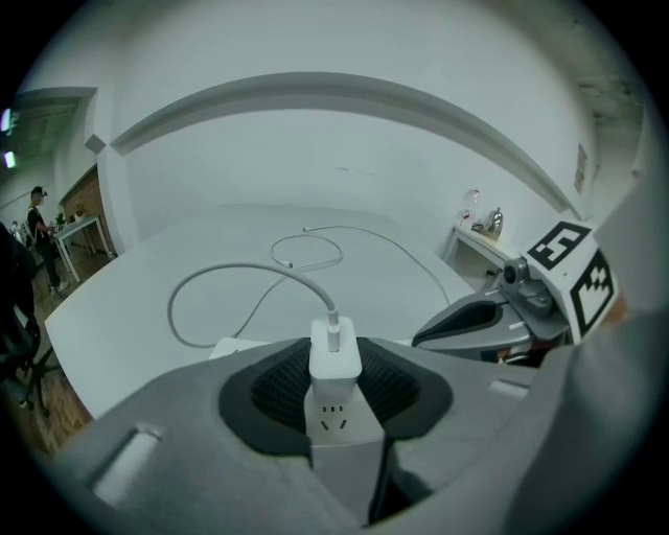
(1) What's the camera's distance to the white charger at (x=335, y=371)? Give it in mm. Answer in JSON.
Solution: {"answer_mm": 80}
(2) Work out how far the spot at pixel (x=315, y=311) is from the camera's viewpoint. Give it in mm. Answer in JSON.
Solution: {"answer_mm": 219}
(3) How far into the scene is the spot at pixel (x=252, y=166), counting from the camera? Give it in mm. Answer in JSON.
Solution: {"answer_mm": 841}
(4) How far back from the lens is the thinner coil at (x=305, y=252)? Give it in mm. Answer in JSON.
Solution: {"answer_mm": 377}
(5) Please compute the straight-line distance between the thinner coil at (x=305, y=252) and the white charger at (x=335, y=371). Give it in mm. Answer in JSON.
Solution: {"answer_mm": 318}
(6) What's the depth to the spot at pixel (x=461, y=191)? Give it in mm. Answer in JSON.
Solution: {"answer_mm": 859}
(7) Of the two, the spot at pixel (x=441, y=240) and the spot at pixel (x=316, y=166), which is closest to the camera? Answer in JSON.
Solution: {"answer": "spot at pixel (x=316, y=166)"}
